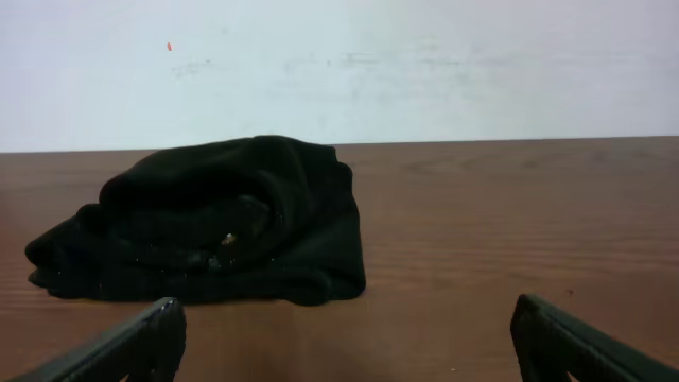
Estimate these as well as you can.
<question>How long would a straight line from pixel (575, 250) to pixel (543, 158) be?
[A] 48.3 cm
[B] 25.1 cm</question>
<answer>[B]</answer>
<question>Pixel (6, 172) is how far from the camera?
[A] 81.9 cm
[B] 52.0 cm</question>
<answer>[B]</answer>
<question>Quick sanity check: pixel (575, 250) more than 27 cm out from the camera?
[A] No
[B] Yes</question>
<answer>[B]</answer>
<question>depth from camera for pixel (398, 158)
[A] 123.0 cm
[B] 57.1 cm</question>
<answer>[B]</answer>
<question>From the camera's point of view, is pixel (38, 350) or pixel (170, 137) farther away?
[A] pixel (38, 350)
[B] pixel (170, 137)</question>
<answer>[B]</answer>
<question>Q: distance between pixel (170, 137) and pixel (411, 314)?
[A] 27.9 cm
[B] 49.9 cm</question>
<answer>[B]</answer>
<question>Which is nearer to us in this shot, pixel (543, 158) or pixel (411, 314)?
[A] pixel (411, 314)
[B] pixel (543, 158)</question>
<answer>[A]</answer>
